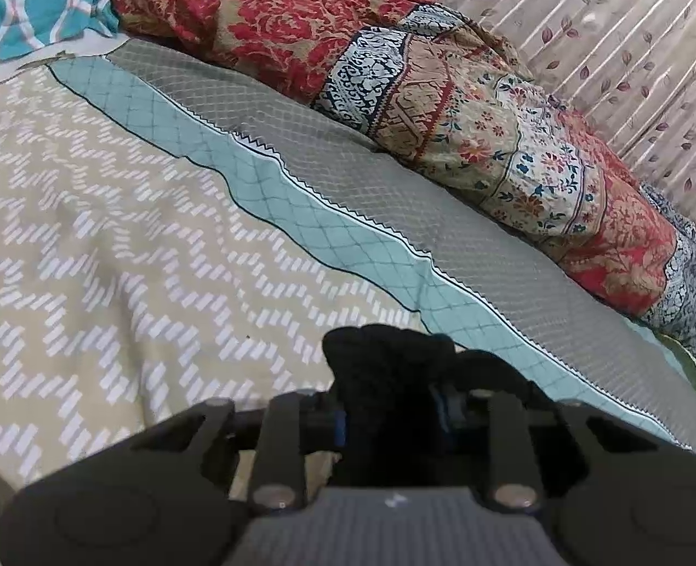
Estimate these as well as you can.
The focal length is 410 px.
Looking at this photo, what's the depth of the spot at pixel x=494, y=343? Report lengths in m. 0.354 metres or so.
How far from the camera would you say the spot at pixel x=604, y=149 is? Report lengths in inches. 26.7 inches or so.
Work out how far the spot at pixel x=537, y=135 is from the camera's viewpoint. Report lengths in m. I'd estimate 0.520 metres.
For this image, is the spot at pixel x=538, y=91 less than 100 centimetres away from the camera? Yes.
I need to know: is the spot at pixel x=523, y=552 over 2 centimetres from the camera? Yes.
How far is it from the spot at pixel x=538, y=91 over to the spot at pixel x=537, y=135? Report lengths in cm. It comes to 29.4 centimetres.
